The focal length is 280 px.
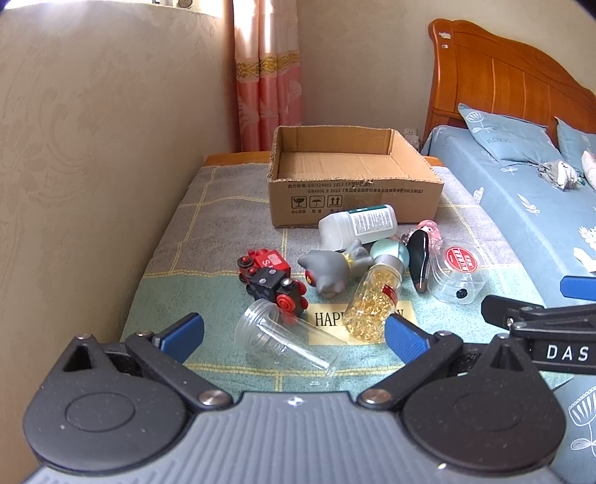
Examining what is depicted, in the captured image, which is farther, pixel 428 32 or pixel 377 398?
pixel 428 32

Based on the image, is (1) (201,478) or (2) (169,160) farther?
(2) (169,160)

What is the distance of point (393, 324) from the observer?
123 mm

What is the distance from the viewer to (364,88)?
4.190 ft

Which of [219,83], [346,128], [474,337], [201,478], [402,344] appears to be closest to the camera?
[201,478]

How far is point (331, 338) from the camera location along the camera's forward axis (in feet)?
0.888

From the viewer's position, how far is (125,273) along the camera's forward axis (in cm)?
31.2

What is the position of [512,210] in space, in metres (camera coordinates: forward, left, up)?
(0.670, -0.684, 0.123)

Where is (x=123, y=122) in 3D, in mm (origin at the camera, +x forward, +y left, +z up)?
(281, 222, 165)

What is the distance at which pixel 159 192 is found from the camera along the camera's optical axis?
40.3cm

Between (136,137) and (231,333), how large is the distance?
0.291 metres

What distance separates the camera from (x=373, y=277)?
280 millimetres

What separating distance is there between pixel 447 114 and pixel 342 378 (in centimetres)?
142.6

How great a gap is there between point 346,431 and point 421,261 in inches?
11.79

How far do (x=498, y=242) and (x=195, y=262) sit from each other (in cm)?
47.2

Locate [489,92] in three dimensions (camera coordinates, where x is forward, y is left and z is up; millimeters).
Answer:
(1030, -1042, 843)

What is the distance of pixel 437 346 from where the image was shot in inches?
3.21

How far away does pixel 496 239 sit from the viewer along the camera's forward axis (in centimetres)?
37.8

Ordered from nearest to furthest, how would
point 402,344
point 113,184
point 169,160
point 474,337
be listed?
point 402,344 < point 474,337 < point 113,184 < point 169,160

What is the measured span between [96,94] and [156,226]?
226 millimetres

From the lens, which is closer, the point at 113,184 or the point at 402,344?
the point at 402,344

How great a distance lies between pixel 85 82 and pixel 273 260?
0.995 feet

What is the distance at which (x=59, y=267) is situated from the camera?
19.4 cm
